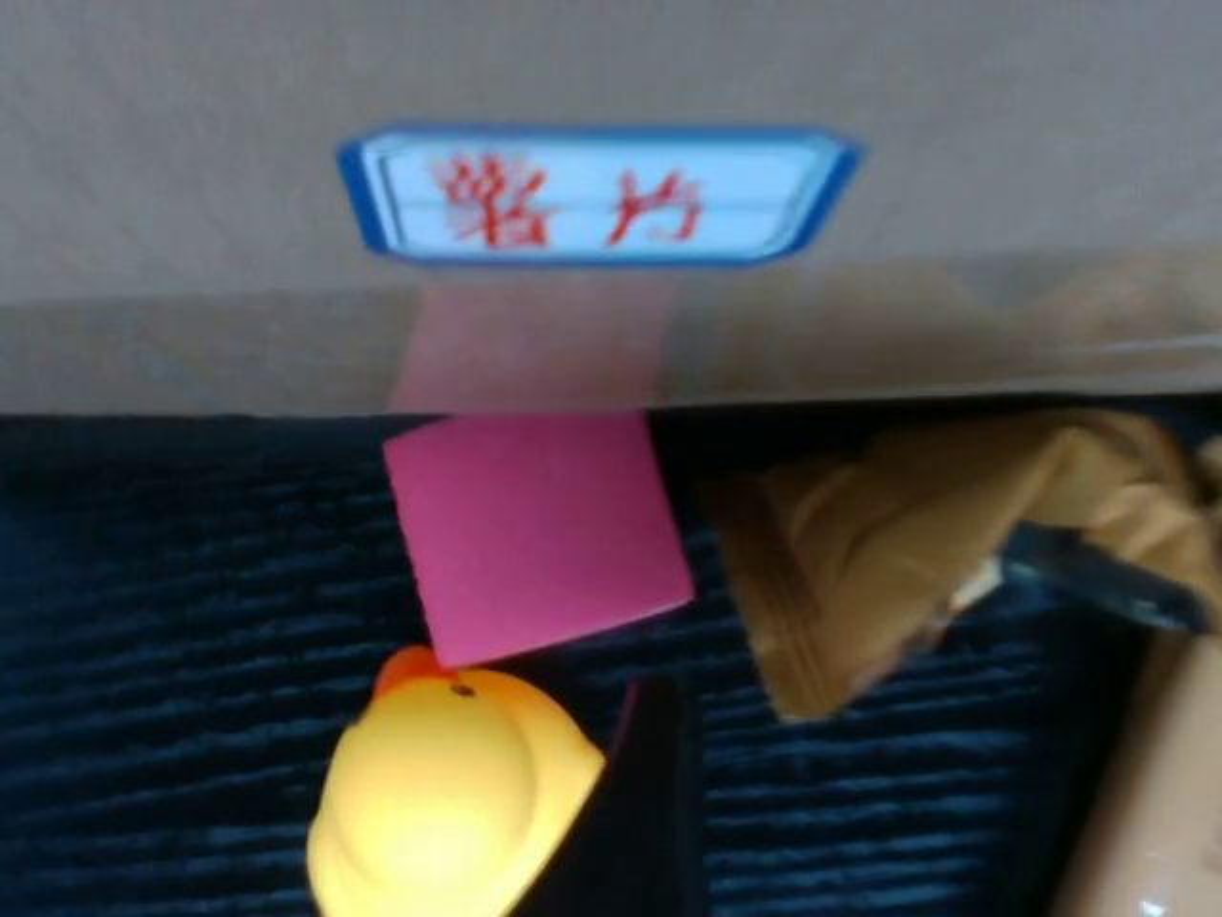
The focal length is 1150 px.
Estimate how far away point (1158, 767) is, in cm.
17.2
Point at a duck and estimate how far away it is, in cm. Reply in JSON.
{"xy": [447, 801], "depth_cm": 14.9}
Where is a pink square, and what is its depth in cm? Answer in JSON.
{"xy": [533, 526], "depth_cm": 15.9}
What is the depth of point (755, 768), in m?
0.186
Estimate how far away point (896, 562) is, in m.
0.158
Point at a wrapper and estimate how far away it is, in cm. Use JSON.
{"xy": [898, 545], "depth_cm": 16.0}
